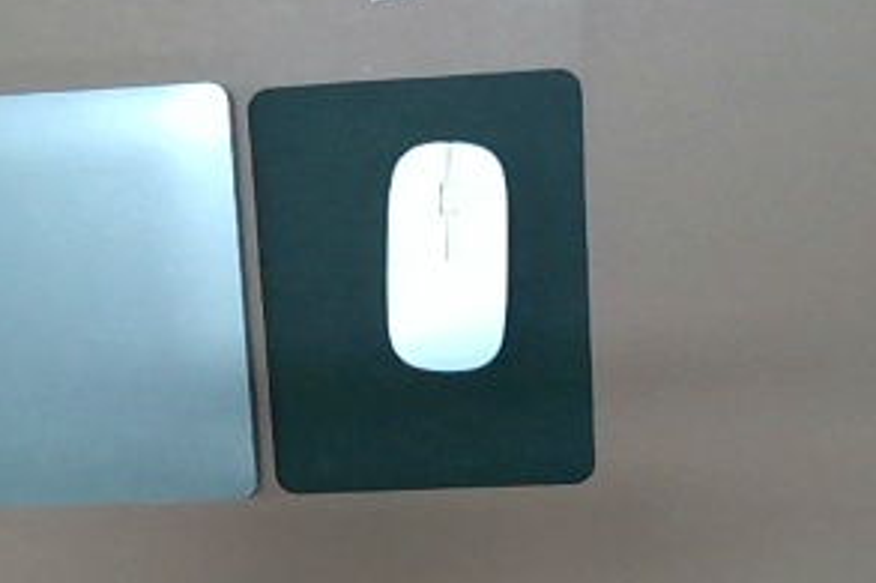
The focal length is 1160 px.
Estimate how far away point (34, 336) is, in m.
0.586
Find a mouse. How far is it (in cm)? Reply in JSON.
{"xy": [443, 252], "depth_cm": 57.3}
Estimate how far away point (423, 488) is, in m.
0.593
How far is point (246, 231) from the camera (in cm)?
57.8
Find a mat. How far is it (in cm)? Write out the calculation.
Location: (321, 333)
Endpoints: (413, 79), (431, 488)
Size in pixels = sqrt((431 - 413)**2 + (488 - 79)**2) = 409 px
Actual size ~ 20.6 cm
Distance from the camera = focal length * actual size / size in pixels = 1160 * 20.6 / 409 = 58.4 cm
